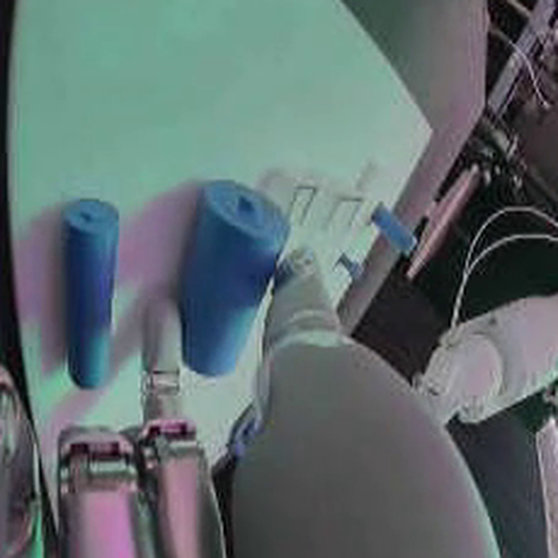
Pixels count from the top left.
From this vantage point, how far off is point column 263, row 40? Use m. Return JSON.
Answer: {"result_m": 0.107}
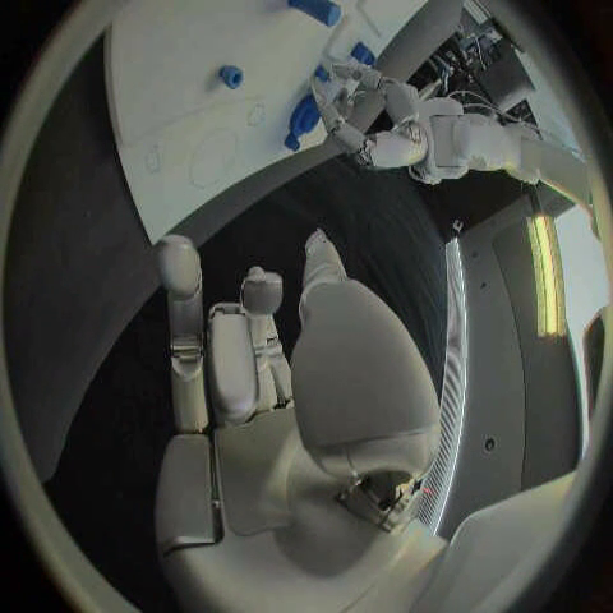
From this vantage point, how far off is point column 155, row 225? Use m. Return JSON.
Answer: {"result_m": 0.134}
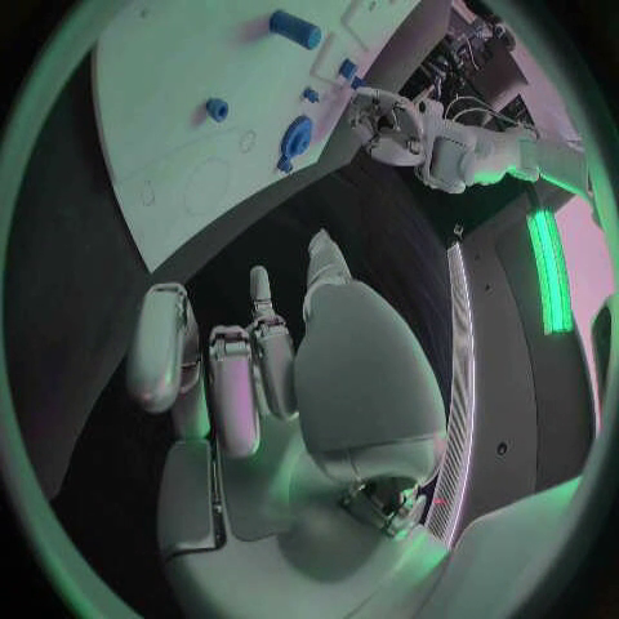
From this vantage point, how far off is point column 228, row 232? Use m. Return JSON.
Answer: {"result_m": 0.286}
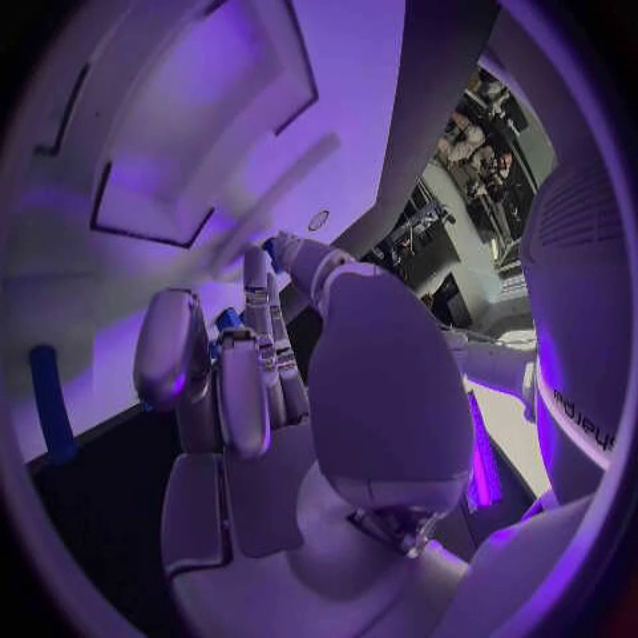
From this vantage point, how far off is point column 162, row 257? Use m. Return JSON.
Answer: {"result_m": 0.070}
